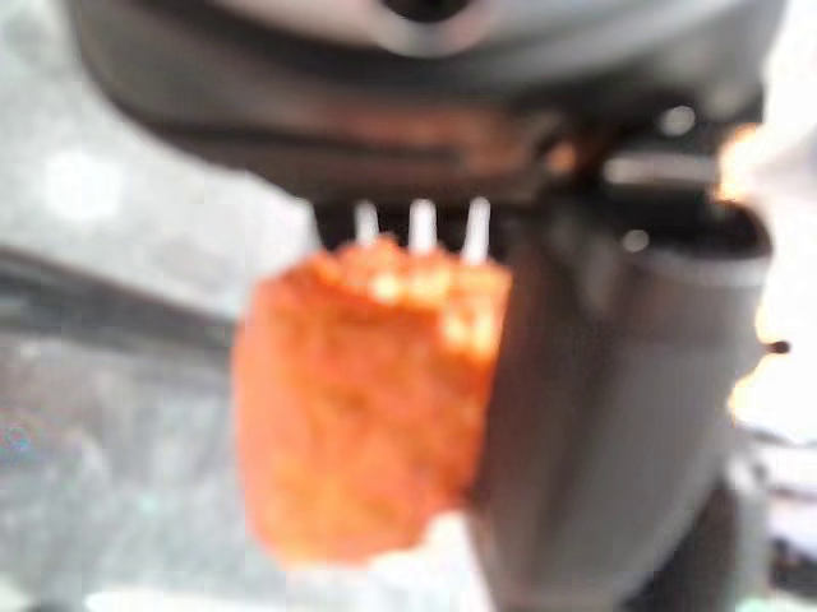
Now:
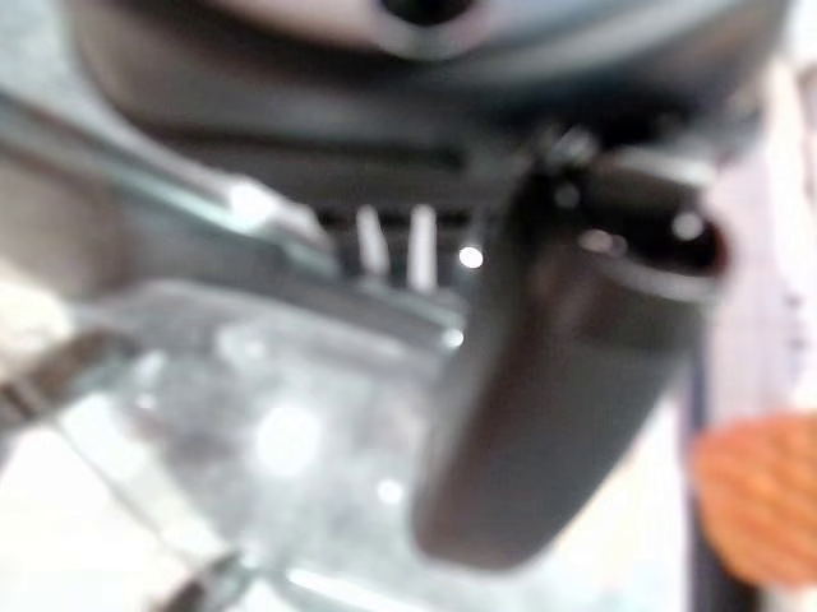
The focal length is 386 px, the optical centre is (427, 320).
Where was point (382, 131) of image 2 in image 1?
on the gripper
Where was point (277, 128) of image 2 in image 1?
on the gripper
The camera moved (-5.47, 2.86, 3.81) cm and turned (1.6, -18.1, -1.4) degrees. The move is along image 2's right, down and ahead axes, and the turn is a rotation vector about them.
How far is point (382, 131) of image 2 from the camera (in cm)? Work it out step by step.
Same point in image 1: it moves with the camera, so can't triangulate
Depth ≈ 5.0 cm
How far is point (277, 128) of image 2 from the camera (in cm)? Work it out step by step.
Same point in image 1: it moves with the camera, so can't triangulate
Depth ≈ 5.0 cm
